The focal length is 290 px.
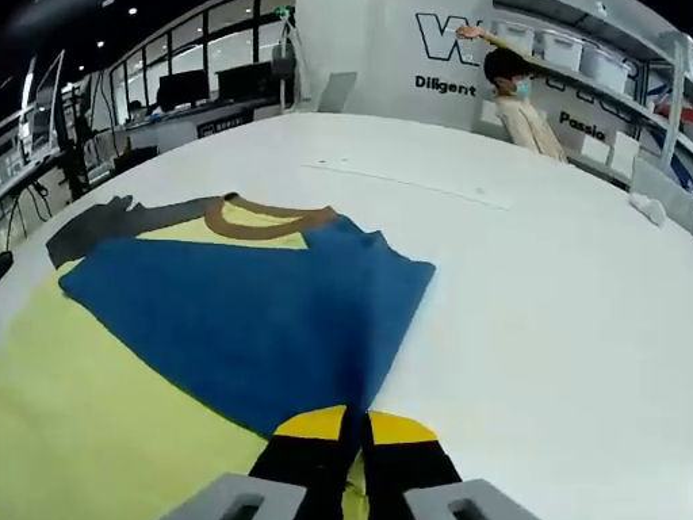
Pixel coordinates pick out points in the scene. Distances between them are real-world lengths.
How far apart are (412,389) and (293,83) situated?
261.8cm

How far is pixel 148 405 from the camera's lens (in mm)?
106

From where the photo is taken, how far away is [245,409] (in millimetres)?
111

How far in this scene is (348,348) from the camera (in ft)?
0.46

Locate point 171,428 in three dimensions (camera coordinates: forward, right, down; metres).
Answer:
(0.098, -0.083, 0.077)

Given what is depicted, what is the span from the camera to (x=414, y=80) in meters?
2.09

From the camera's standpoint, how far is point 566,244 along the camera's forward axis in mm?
247

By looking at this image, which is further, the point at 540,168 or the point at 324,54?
the point at 324,54

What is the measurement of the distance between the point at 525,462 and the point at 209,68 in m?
4.71

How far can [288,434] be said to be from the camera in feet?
0.27

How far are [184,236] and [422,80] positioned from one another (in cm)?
252.2

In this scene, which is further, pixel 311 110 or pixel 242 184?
pixel 311 110

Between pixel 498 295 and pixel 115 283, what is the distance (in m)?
0.29

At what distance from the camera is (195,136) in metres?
1.73

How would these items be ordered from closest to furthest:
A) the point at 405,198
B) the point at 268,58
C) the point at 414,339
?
the point at 414,339 → the point at 405,198 → the point at 268,58

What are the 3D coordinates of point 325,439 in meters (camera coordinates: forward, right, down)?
(0.078, -0.007, 0.057)

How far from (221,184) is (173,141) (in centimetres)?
206.1

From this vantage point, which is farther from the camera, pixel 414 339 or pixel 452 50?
pixel 452 50

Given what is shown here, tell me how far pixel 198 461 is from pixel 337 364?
0.08 metres

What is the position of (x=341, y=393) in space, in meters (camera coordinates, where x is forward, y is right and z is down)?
(0.120, -0.002, 0.060)

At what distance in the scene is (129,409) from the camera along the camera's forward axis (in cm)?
10.1

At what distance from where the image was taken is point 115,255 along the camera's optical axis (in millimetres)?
205

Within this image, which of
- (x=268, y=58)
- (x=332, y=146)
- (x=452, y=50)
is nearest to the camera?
(x=332, y=146)
